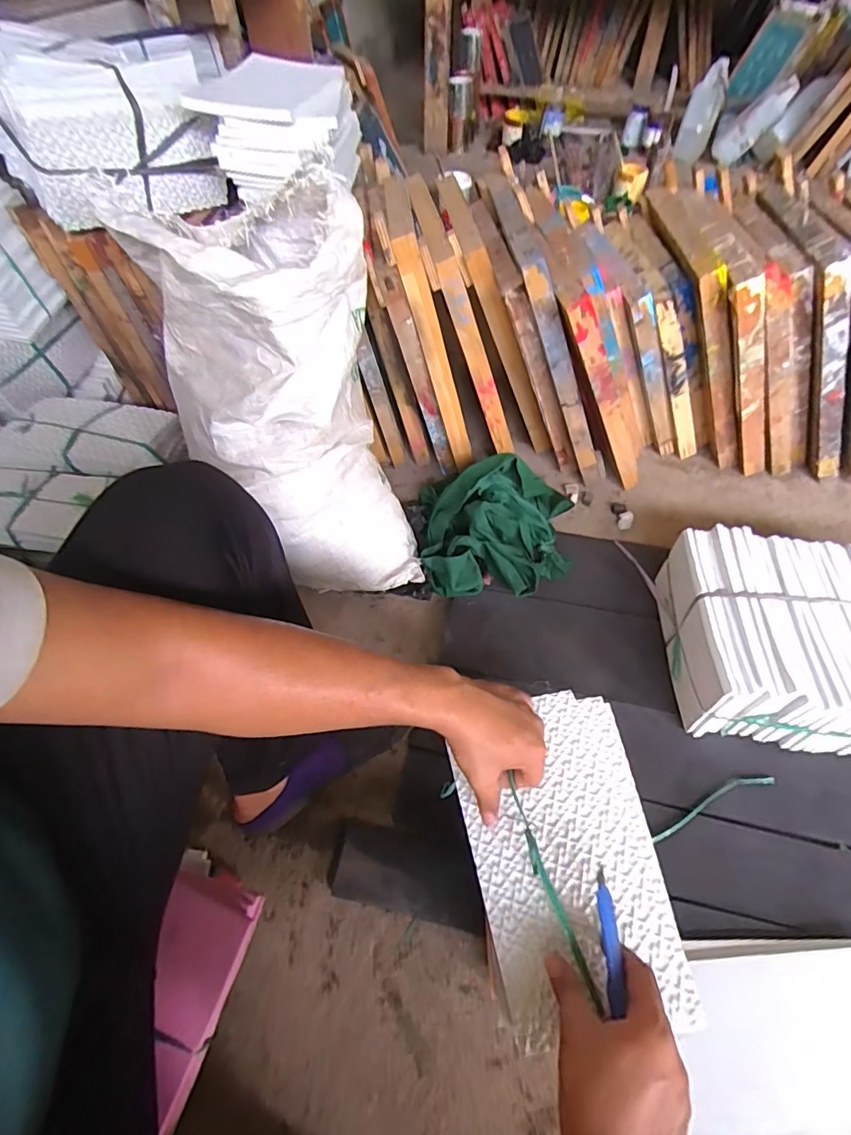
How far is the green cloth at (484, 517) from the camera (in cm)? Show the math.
Edges: (418, 504), (573, 504)
Actual span ≈ 28.9 cm
Span in the image = 573 − 418 = 155 px
Focal length ≈ 510 px
Depth = focal length × actual span ÷ span in the image = 510 × 28.9 ÷ 155 = 95.1 cm
